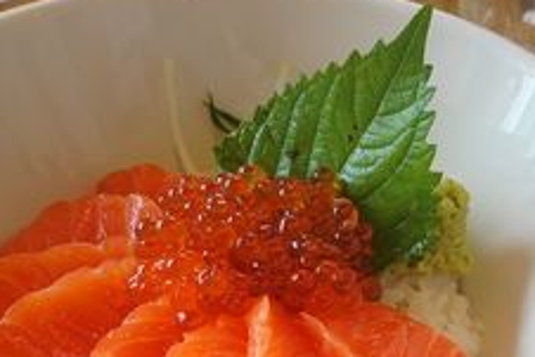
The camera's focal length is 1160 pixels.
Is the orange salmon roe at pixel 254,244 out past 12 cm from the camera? Yes
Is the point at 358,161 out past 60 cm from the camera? No
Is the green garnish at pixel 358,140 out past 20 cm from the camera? Yes
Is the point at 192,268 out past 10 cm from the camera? Yes
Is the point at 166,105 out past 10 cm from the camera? Yes
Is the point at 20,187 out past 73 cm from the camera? No
